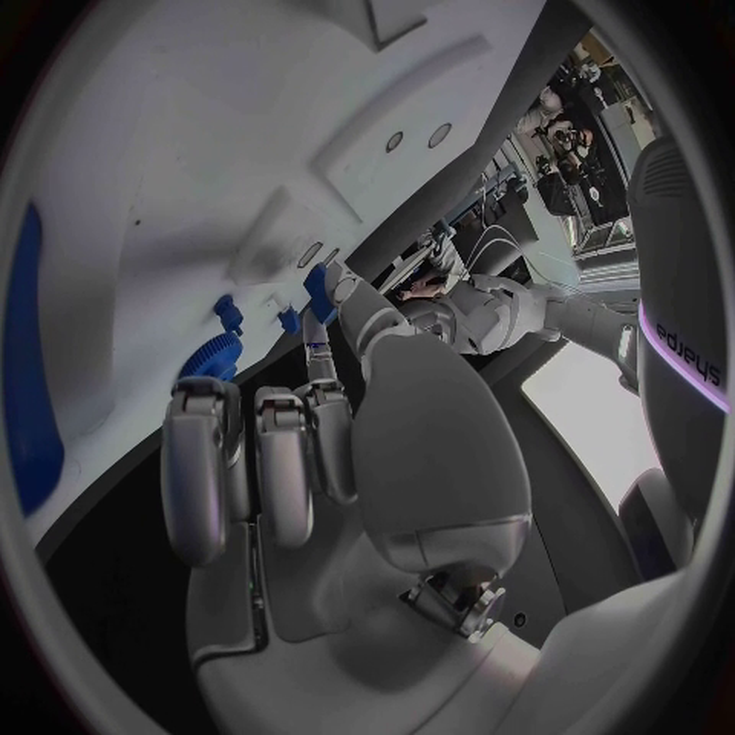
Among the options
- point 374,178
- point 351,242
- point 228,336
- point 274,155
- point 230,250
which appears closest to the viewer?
point 274,155

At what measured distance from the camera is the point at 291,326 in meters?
0.212

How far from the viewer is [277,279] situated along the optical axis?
133 millimetres

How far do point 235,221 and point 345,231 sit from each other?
106 mm

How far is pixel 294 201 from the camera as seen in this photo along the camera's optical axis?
0.084 metres

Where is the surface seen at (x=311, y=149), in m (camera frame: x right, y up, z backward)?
(-0.023, 0.078, -0.071)

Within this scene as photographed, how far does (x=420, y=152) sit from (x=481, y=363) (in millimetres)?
3034

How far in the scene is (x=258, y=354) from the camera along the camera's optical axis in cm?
26.7

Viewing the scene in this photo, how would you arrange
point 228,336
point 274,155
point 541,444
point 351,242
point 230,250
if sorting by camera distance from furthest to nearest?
point 541,444
point 351,242
point 228,336
point 230,250
point 274,155

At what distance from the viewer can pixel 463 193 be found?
398mm

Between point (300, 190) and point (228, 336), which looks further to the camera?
point (228, 336)

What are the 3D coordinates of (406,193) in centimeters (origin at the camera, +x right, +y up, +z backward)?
(4.6, 14.3, -18.0)

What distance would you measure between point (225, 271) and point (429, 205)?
350 mm

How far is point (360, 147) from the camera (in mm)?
79

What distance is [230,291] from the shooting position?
0.110 m

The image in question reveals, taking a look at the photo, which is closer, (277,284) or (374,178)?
(374,178)

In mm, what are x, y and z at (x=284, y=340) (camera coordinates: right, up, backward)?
(-140, 38, -353)

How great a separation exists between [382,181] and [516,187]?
58.93 inches

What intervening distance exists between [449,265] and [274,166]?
5.605 ft

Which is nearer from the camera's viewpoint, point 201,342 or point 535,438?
point 201,342

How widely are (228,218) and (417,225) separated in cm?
39.3

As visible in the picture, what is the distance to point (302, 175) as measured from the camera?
8.1cm

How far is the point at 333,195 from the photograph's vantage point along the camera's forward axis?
0.366ft
